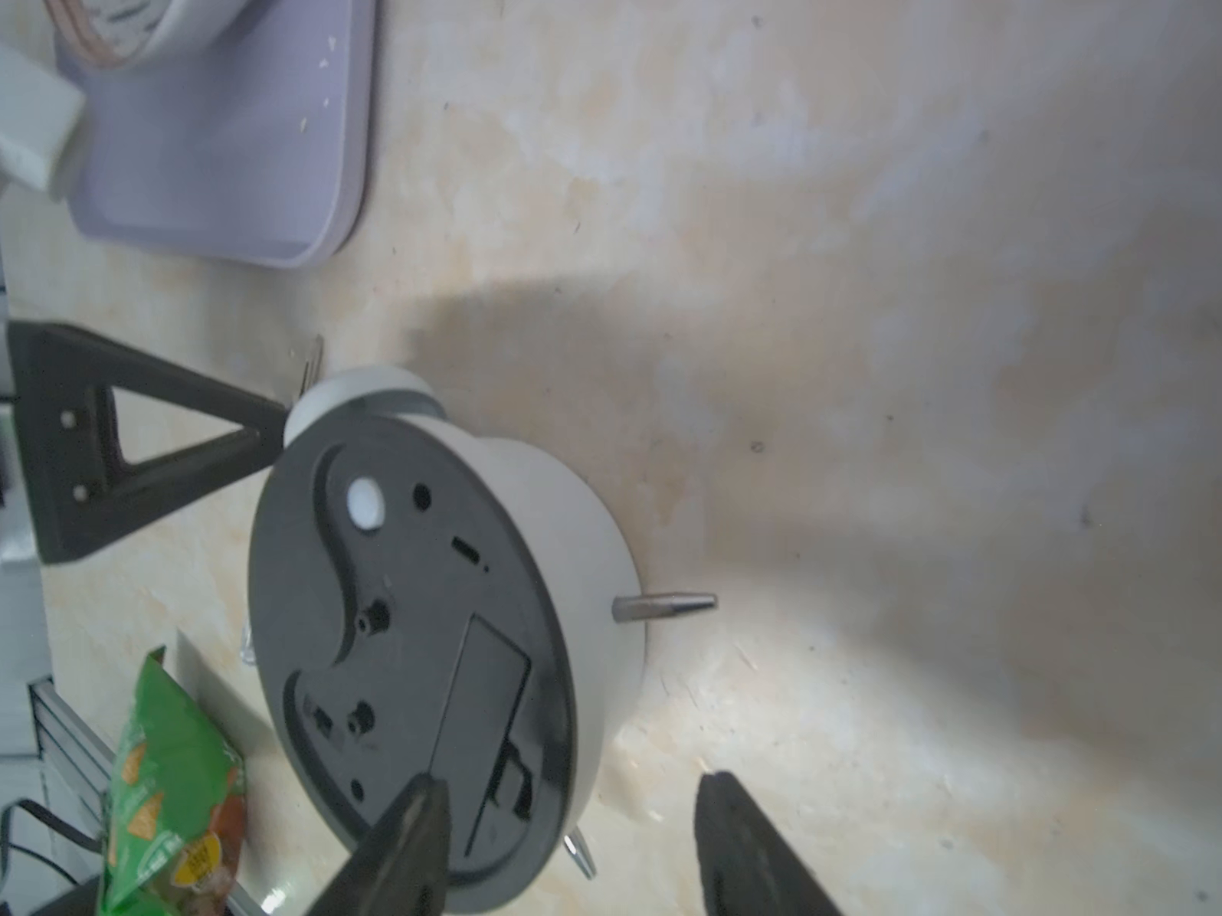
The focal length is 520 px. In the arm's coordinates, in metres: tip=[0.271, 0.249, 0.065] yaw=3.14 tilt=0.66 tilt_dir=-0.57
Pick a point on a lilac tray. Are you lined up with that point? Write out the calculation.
Lilac tray: at (224, 167)
Where the gripper would land if lowered vertically: (587, 767)
Error right in the image ≈ -0.214 m
Error up in the image ≈ 0.163 m
Image right, in the arm's axes = (cos(yaw), sin(yaw)) = (cos(3.14), sin(3.14)) = (-1.000, 0.002)
Image up, in the arm's axes = (-sin(yaw), cos(yaw)) = (-0.002, -1.000)
Move = error right × image right + error up × image up = -0.214 × (-1.000, 0.002) + 0.163 × (-0.002, -1.000) = (0.214, -0.163) m
New position = tip + move = (0.271, 0.249) + (0.214, -0.163) = (0.485, 0.086) m
Distance to move = √(0.214² + (-0.163)²) = 0.269 m
Lined up (within 0.02 m)? 0.269 ≥ 0.02, so no
